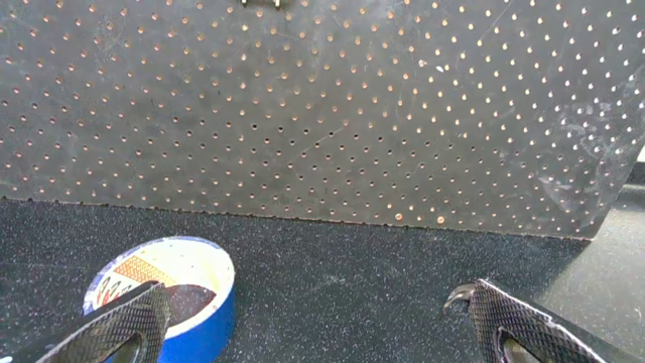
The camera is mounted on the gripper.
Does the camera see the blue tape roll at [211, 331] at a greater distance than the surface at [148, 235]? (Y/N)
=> N
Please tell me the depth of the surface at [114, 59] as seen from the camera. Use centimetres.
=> 29.2 cm
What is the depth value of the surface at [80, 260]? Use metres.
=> 0.287 m
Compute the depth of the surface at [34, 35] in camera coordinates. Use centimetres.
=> 28.6 cm
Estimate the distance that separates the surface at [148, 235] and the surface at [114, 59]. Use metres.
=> 0.165 m
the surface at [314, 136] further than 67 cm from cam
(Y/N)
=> N
